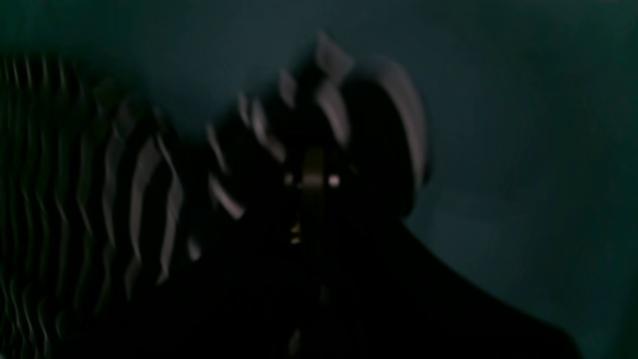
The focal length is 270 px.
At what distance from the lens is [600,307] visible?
0.120 m

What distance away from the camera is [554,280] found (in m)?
0.125

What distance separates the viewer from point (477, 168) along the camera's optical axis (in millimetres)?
136

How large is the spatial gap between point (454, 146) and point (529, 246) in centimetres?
5.8

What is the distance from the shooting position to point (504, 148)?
133mm

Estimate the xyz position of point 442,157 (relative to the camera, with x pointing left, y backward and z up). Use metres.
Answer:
(-0.063, -0.139, 0.011)

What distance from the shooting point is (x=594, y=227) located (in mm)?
122

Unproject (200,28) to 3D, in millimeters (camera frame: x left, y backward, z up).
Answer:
(82, -187, 104)

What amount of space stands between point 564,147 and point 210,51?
0.209 meters

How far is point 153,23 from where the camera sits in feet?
0.650

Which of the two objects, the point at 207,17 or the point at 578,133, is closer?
the point at 578,133

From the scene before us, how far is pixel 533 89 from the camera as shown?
0.429 ft

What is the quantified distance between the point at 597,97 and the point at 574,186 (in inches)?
1.66

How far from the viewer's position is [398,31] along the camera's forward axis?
0.491 feet

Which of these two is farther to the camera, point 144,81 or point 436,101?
point 144,81

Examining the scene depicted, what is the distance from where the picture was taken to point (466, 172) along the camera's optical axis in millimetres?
137

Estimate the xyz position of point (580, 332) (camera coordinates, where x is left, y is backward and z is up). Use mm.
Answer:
(-119, -122, -69)

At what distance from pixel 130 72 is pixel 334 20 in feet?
0.509

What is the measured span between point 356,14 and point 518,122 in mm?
104
